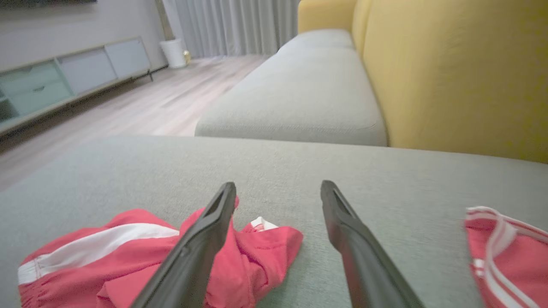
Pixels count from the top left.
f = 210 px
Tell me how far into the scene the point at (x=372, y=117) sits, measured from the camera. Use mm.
approximately 555 mm

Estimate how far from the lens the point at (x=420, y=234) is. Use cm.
approximately 22.0 cm

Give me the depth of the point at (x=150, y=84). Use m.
approximately 2.534 m

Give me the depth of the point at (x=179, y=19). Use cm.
approximately 343.4 cm

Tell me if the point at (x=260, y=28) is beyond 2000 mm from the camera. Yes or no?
yes

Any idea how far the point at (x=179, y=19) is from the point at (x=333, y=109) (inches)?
approximately 161.4 in

